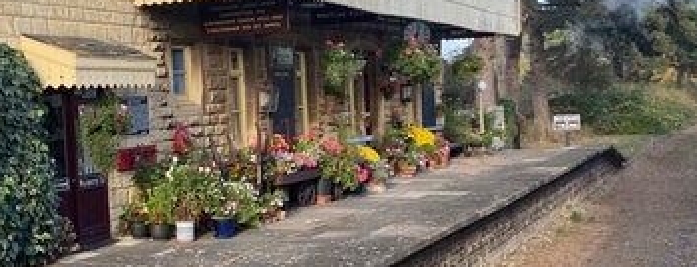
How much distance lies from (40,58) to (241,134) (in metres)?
4.18

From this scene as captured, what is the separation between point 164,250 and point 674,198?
1167 centimetres

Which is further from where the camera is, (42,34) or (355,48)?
(355,48)

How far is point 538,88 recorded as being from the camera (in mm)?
32166

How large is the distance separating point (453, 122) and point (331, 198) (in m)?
8.50

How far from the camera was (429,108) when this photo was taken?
1924cm

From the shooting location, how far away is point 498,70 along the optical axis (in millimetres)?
40080

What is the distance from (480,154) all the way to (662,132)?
53.0 ft

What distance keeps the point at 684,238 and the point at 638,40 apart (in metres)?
20.1

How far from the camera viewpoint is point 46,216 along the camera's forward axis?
8172 mm

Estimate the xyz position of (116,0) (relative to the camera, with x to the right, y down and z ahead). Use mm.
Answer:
(-2482, -1427, 9864)

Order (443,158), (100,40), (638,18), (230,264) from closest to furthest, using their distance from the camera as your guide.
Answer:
(230,264) → (100,40) → (443,158) → (638,18)

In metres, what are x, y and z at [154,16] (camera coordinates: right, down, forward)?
(-2.19, -1.32, 10.43)

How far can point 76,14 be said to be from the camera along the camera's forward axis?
9.20 metres

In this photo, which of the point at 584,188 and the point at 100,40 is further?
the point at 584,188

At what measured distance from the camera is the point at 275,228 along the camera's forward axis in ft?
33.4

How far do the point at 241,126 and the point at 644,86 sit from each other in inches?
1228

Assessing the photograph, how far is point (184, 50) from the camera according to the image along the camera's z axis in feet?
36.1

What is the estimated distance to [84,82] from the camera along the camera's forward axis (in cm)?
814

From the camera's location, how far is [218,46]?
11.5 meters

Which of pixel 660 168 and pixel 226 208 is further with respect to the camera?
pixel 660 168

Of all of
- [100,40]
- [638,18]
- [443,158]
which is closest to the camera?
[100,40]

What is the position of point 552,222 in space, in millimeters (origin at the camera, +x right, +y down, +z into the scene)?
(3104, 1374, 15037)
